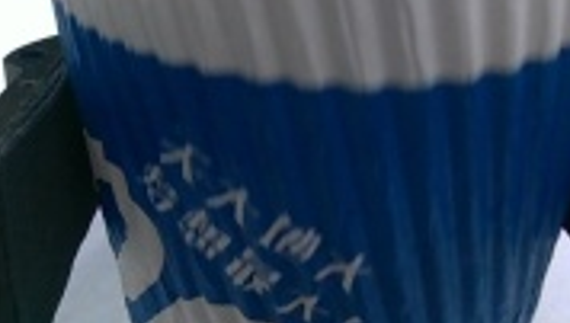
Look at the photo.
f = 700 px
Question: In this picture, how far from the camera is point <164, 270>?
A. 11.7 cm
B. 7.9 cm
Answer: B

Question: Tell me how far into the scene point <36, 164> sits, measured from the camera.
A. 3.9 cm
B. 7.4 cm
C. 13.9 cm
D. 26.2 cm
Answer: B

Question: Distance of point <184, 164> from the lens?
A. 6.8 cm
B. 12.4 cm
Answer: A

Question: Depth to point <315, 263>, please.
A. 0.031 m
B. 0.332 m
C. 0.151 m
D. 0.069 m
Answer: D

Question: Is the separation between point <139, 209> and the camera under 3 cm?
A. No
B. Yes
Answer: A

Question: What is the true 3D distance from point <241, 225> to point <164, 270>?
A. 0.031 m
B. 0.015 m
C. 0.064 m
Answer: B

